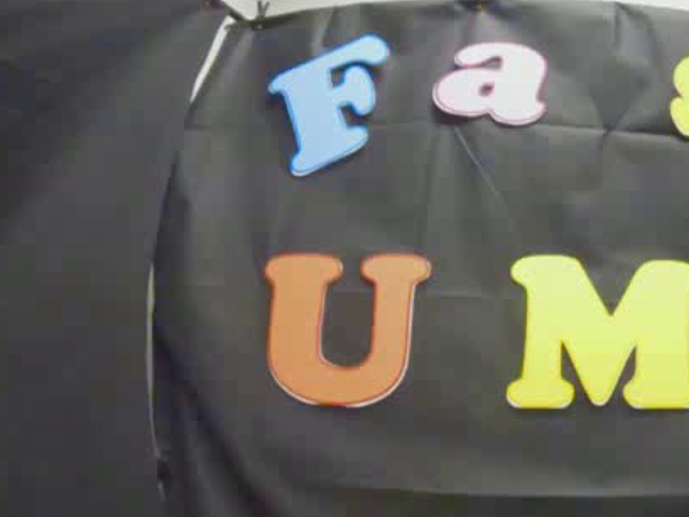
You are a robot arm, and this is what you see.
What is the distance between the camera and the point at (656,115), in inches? 40.7 in or so.
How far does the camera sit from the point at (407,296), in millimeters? About 1012 mm.
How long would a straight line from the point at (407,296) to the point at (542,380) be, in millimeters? Just about 302 mm.
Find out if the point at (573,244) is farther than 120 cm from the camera No.
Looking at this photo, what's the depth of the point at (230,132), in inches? Approximately 50.7 in.
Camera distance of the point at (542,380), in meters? Close to 0.869 m.
